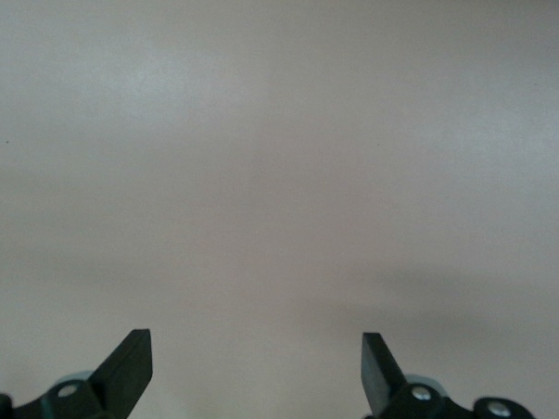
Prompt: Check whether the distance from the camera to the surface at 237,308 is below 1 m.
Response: Yes

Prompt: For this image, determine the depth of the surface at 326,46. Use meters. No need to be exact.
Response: About 0.51 m

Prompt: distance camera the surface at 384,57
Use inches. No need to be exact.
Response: About 20 in

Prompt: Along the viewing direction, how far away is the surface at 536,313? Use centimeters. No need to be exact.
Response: About 54 cm

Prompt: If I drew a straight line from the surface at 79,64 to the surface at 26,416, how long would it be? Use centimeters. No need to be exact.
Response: About 55 cm

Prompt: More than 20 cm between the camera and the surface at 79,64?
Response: Yes

